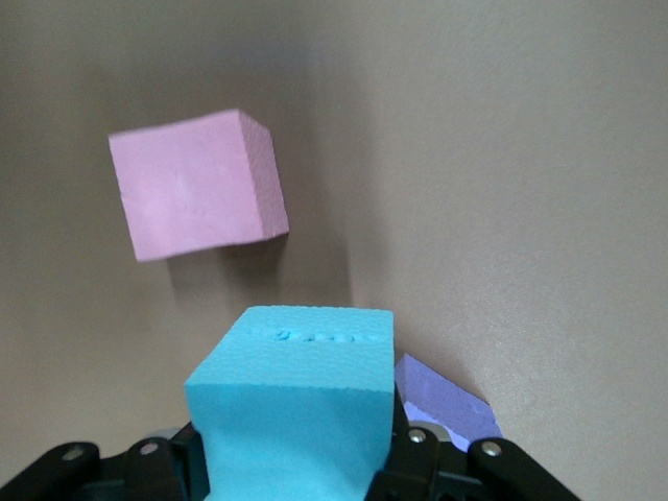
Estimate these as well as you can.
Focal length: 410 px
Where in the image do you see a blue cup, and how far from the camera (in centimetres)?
No blue cup in this image
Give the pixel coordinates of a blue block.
x=297, y=403
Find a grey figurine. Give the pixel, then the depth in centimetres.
Not in this picture
